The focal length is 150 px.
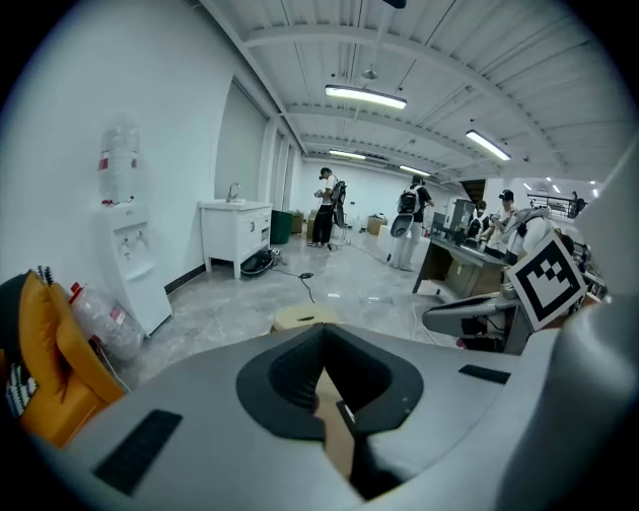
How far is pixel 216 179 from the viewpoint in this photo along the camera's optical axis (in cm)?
160.9

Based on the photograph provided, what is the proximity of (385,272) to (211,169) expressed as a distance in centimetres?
279.4

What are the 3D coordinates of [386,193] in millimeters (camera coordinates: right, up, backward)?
(2373, 2194, -4891)

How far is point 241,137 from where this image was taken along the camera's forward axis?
1854mm

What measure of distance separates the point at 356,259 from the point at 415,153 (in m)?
3.900

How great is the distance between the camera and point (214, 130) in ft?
3.900

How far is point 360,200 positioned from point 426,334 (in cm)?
477.1

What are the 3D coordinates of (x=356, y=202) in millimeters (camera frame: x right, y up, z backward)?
(1295, 1868, -5105)

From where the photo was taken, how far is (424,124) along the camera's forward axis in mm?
2114

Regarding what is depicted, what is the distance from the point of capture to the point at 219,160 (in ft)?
5.099

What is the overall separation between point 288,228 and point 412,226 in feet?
7.258

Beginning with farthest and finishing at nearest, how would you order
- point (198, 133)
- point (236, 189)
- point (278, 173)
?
point (278, 173)
point (236, 189)
point (198, 133)

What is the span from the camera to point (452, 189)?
14.468 ft

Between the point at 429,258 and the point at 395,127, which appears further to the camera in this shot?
the point at 395,127

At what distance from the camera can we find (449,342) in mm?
1022

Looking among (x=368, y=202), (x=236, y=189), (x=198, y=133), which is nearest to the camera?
(x=198, y=133)

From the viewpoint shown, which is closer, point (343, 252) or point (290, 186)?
point (343, 252)

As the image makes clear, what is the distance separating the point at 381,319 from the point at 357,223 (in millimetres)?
4471

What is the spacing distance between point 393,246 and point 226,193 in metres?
2.850

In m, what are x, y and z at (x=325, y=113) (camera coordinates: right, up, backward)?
(0.099, 2.845, -2.374)

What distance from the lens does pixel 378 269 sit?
2.454m

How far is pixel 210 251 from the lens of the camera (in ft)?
5.030

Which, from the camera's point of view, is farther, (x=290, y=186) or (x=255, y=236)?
(x=290, y=186)
